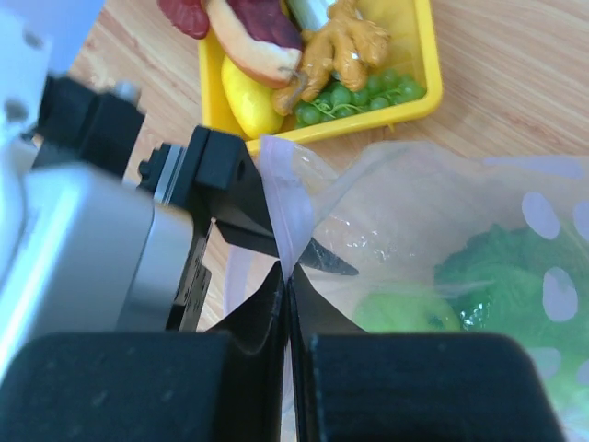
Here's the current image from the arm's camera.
Find the depth of the point at column 230, row 344. Tell me briefly.
Answer:
About 0.035 m.
Find the depth of the point at column 98, row 20. Tell me briefly.
Answer:
About 0.580 m.
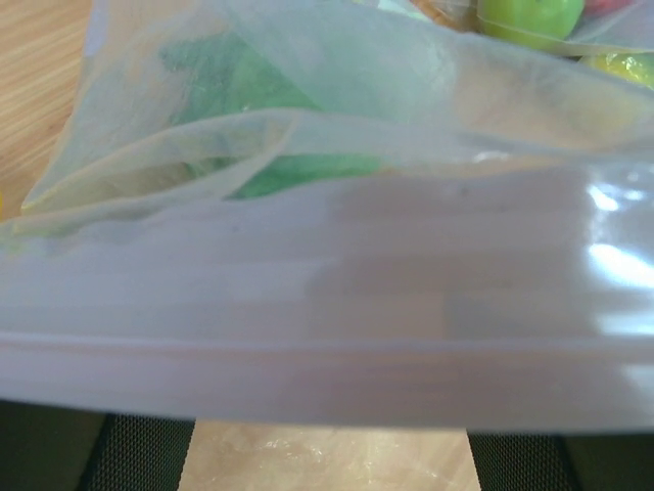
Find the depth of the point at column 113, row 20. Tell me briefly.
Answer:
About 0.250 m.
Find the depth of the point at column 162, row 39. Tell me briefly.
Answer:
About 0.245 m.
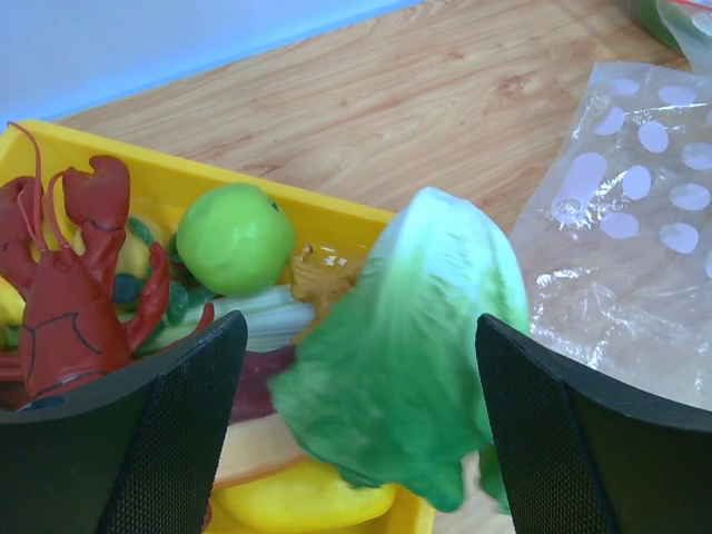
Find the depth of the point at column 89, row 251. Tell me briefly.
Answer:
About 0.272 m.
Find the depth of the point at column 147, row 106. Tell me briefly.
Answer:
About 0.420 m.
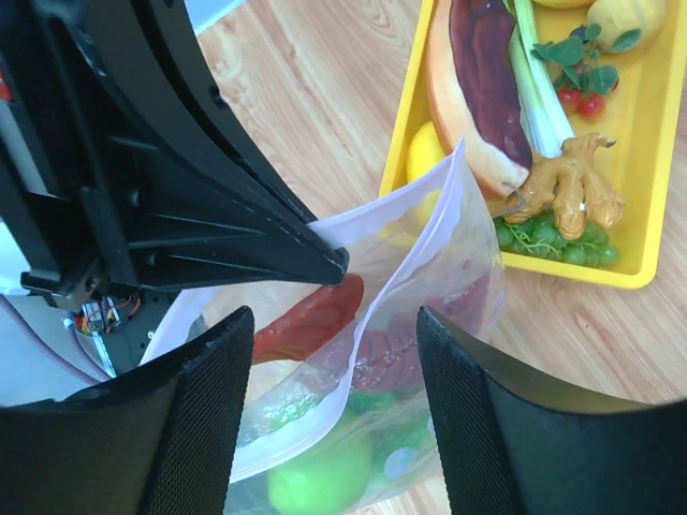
Find the depth of the point at column 521, row 69. Tell me briefly.
Answer:
About 0.420 m.
Find the depth of the point at column 490, row 97. Tell me briefly.
Answer:
About 0.382 m.
